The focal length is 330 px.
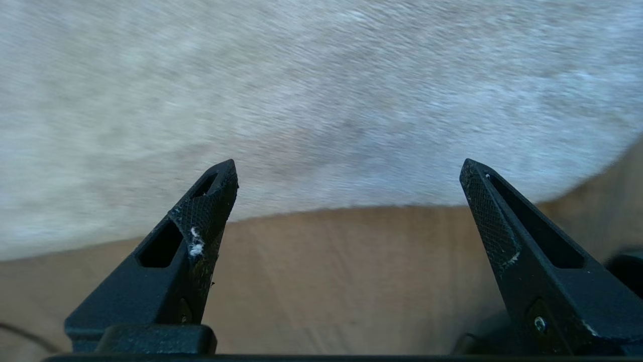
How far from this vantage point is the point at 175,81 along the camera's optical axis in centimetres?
31.5

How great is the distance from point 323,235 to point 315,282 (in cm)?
10.2

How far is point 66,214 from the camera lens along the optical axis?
0.404 meters

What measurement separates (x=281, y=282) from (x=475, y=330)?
1.259 ft

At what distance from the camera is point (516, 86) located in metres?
0.330

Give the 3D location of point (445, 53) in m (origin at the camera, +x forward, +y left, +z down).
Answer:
(0.310, -0.118, -0.127)

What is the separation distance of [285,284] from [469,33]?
415 mm

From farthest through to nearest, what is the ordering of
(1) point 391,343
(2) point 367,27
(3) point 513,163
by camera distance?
1. (1) point 391,343
2. (3) point 513,163
3. (2) point 367,27

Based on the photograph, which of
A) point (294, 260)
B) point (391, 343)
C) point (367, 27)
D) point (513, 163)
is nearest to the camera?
point (367, 27)

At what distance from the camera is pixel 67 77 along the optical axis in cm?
30.7

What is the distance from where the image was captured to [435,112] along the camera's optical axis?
1.131ft

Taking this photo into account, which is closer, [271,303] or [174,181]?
[174,181]

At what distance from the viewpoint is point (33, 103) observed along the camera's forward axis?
0.320 meters

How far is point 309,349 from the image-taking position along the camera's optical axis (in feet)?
2.049

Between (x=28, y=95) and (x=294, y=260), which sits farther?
(x=294, y=260)

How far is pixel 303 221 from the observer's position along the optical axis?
439 millimetres

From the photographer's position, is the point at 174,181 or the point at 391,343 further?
the point at 391,343

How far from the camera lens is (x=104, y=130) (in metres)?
0.341

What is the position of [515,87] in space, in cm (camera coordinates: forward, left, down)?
(33.0, -19.8, -10.0)

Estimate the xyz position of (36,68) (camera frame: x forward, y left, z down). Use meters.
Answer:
(0.301, 0.264, -0.109)

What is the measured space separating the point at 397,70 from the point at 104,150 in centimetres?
32.2

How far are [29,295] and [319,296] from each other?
1.486 ft

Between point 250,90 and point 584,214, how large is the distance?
47.8 cm
